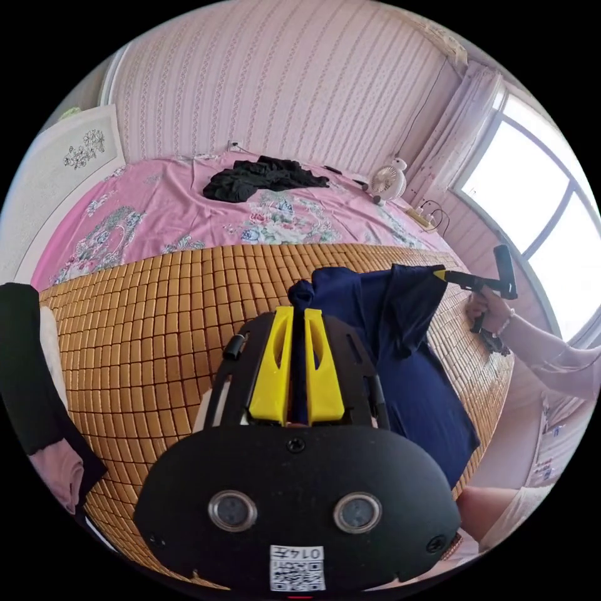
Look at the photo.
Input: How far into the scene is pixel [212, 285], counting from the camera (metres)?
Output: roughly 0.372 m
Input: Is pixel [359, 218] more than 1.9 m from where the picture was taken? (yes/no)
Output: no
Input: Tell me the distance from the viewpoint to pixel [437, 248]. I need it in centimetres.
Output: roughly 100.2 cm
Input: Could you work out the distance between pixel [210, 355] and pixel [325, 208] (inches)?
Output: roughly 29.7 in
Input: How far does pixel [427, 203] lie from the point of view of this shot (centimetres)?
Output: roughly 158.4 cm
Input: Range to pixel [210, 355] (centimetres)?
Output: roughly 29.2 cm
